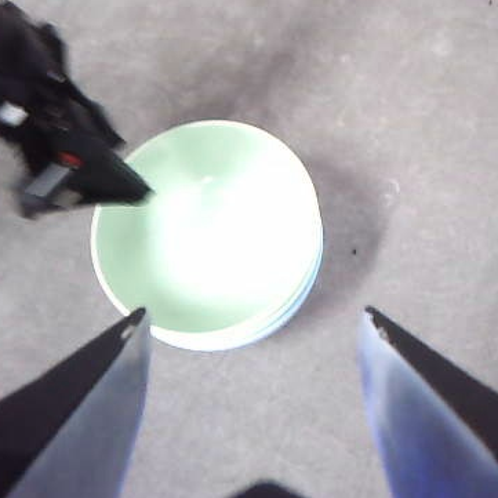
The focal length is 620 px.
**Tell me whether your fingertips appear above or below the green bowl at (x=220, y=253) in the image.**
below

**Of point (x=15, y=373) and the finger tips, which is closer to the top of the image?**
the finger tips

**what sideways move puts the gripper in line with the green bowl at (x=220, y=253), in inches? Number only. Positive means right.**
-1.0

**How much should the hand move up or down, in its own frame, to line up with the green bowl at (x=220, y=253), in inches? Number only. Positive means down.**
4.4

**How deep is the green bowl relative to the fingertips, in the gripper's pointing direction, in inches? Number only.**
10.5

